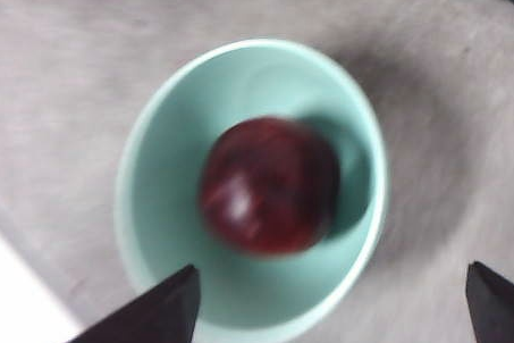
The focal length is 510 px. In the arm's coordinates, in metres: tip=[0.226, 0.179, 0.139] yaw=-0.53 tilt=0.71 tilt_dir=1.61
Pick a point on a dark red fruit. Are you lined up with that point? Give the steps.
Dark red fruit: at (270, 181)
Where the gripper would land, going straight down: (438, 275)
Gap right in the picture ≈ -0.051 m
Gap up in the picture ≈ 0.036 m
Picture right, in the arm's axes = (cos(yaw), sin(yaw)) = (cos(-0.53), sin(-0.53)) = (0.863, -0.506)
Picture up, in the arm's axes = (-sin(yaw), cos(yaw)) = (0.506, 0.863)
Move = gap right * picture right + gap up * picture up = -0.051 * (0.863, -0.506) + 0.036 * (0.506, 0.863) = (-0.026, 0.057) m
New position = tip + move = (0.226, 0.179) + (-0.026, 0.057) = (0.200, 0.236) m
Distance to move = sqrt((-0.026)^2 + 0.057^2) = 0.063 m
Lined up (within 0.02 m)? 0.063 >= 0.02, so no
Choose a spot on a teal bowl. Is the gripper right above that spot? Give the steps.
Teal bowl: at (260, 301)
Where the gripper would land, going straight down: (438, 275)
Gap right in the picture ≈ -0.067 m
Gap up in the picture ≈ -0.012 m
Picture right, in the arm's axes = (cos(yaw), sin(yaw)) = (cos(-0.53), sin(-0.53)) = (0.863, -0.506)
Picture up, in the arm's axes = (-sin(yaw), cos(yaw)) = (0.506, 0.863)
Move = gap right * picture right + gap up * picture up = -0.067 * (0.863, -0.506) + (-0.012) * (0.506, 0.863) = (-0.064, 0.024) m
New position = tip + move = (0.226, 0.179) + (-0.064, 0.024) = (0.162, 0.203) m
Distance to move = sqrt((-0.064)^2 + 0.024^2) = 0.068 m
Lined up (within 0.02 m)? 0.068 >= 0.02, so no
